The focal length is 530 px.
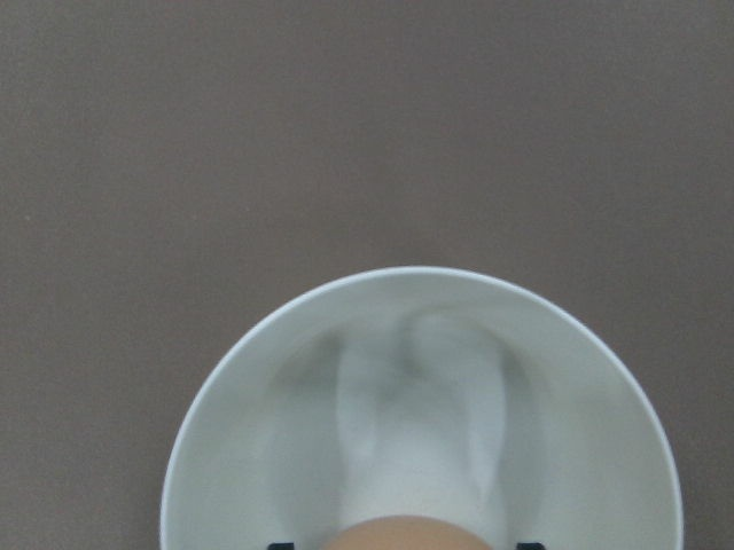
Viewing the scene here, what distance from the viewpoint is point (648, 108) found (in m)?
0.175

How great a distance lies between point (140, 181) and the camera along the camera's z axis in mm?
174

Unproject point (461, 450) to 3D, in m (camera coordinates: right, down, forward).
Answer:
(0.029, 0.054, 0.167)

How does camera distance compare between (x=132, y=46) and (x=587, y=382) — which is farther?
(x=132, y=46)

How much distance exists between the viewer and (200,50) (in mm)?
176

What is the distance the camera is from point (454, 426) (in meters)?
0.168

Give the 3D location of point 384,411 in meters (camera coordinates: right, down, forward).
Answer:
(0.005, 0.042, 0.168)

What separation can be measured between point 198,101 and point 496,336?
121 millimetres

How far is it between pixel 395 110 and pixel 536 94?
1.84 inches

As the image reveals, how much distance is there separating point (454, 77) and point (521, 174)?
0.039 m

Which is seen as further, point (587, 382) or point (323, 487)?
point (323, 487)

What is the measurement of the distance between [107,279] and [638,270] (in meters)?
0.172

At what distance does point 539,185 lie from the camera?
17.4 cm

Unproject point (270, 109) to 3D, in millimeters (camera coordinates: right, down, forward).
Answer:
(-32, -55, 175)

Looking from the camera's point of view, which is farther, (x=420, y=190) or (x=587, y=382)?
(x=420, y=190)

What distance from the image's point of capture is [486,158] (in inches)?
6.85

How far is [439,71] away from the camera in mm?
175

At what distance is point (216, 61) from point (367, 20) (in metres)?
0.052

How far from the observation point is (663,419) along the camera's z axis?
6.71 inches

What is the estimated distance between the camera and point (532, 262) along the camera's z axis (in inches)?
6.79

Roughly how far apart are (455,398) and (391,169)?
0.076 metres
